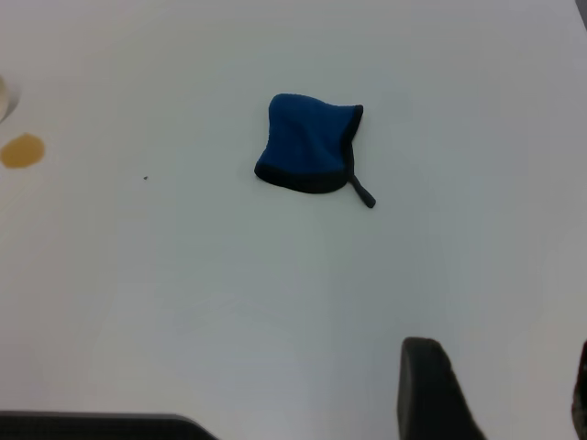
The direct distance between the surface at [229, 114] and the surface at [223, 59] works out to nine centimetres.
When the surface at [123, 172] and the surface at [133, 33] are compared by camera distance, the farther is the surface at [133, 33].
The distance separating the surface at [130, 70] and the surface at [123, 172] is roughly sixteen centimetres.
The front-to-back separation from the surface at [75, 327] back to the surface at [557, 175] is eight centimetres.
The distance from the camera to the surface at [223, 59] is seventy centimetres.
The distance from the surface at [75, 327] to the surface at [557, 175] is fifty-one centimetres.
Measured from the camera, the surface at [130, 70] is sixty-nine centimetres away.
